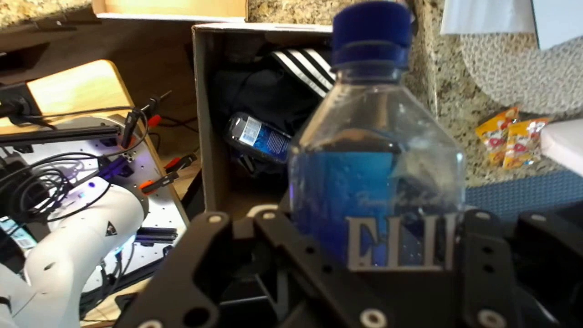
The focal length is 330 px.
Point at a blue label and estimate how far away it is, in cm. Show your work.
Position in the image: (261, 136)
Edge pixels: (267, 154), (279, 132)
Apparent size = √((279 − 267)² + (154 − 132)²) = 25 px
Actual size ≈ 4.9 cm
Distance = focal length × actual size / apparent size = 330 × 4.9 / 25 = 64.7 cm
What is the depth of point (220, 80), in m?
0.597
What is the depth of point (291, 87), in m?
0.573
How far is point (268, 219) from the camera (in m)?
0.120
